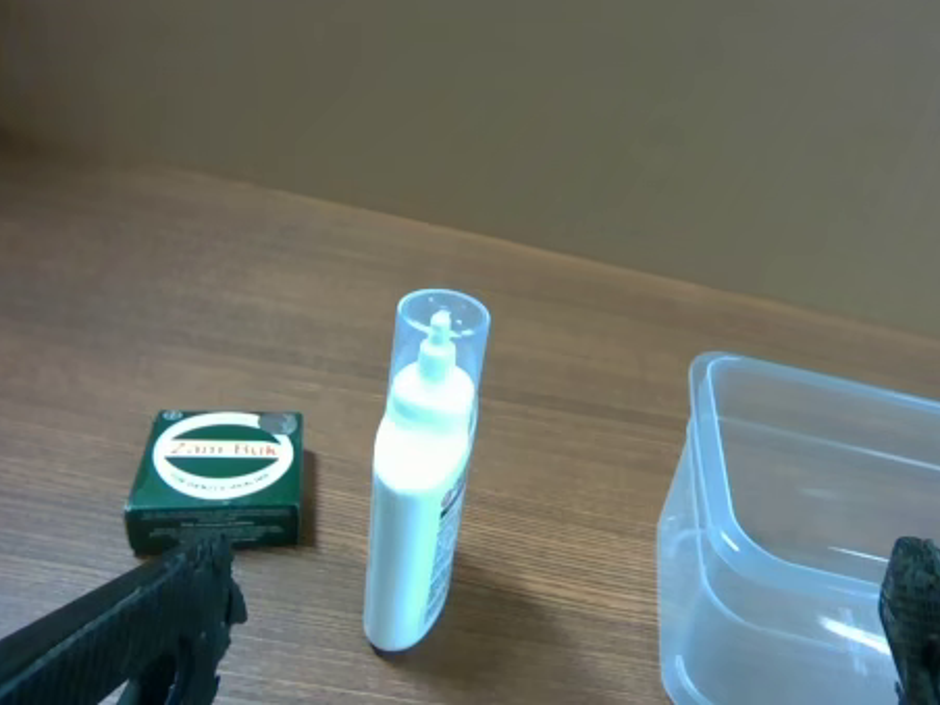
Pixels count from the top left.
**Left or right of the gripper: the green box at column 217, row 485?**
left

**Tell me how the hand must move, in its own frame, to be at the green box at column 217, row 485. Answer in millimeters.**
142 millimeters to the left, 106 millimeters down, 149 millimeters forward

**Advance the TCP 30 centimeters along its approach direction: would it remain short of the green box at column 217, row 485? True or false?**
false

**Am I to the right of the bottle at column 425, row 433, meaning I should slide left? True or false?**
true

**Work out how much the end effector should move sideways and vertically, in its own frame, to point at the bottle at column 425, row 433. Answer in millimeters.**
43 millimeters to the left, 50 millimeters down

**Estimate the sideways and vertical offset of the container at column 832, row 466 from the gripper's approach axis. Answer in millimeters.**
132 millimeters to the right, 131 millimeters down

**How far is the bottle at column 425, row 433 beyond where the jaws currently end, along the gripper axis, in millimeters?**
about 106 millimeters

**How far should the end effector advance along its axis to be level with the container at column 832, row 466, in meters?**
about 0.20 meters

